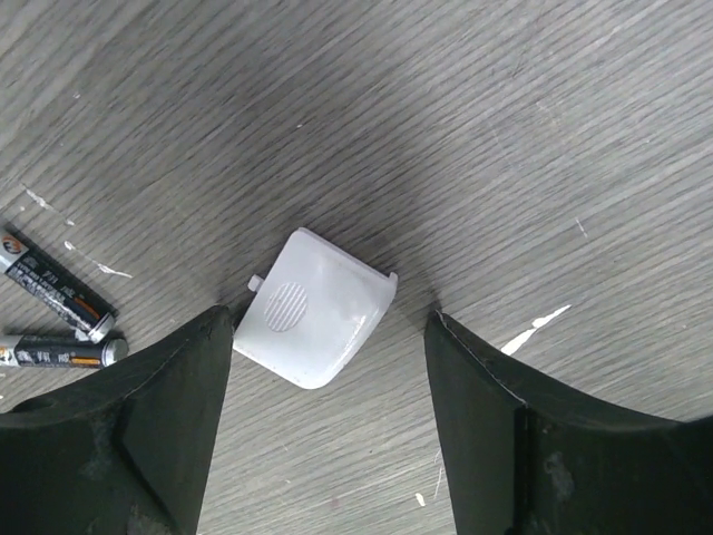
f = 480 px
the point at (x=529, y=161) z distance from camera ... 12.8 centimeters.
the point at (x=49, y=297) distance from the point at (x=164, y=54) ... 7.8 centimeters.
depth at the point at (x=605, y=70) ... 11.7 centimeters.
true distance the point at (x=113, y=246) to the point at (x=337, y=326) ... 7.1 centimeters.
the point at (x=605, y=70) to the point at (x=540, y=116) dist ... 1.7 centimeters.
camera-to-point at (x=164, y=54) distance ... 11.4 centimeters.
